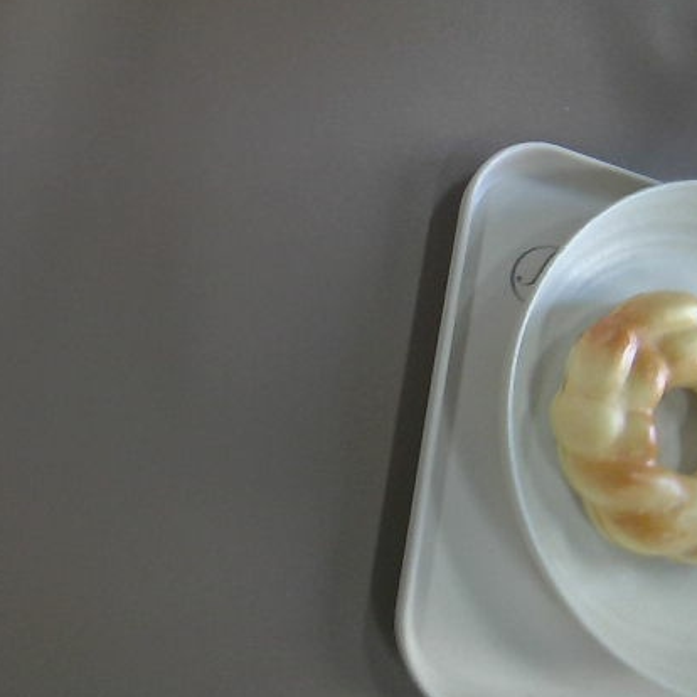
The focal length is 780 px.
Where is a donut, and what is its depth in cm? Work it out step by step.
Location: (665, 340)
Edge pixels: (674, 292), (674, 559)
Size in the image = 559 - 292 = 267 px
Physical size ~ 10.2 cm
Distance = focal length * physical size / size in the image = 780 * 10.2 / 267 = 29.8 cm
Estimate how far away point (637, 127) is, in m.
0.338
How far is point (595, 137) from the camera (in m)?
0.330
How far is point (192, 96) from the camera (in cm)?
27.9
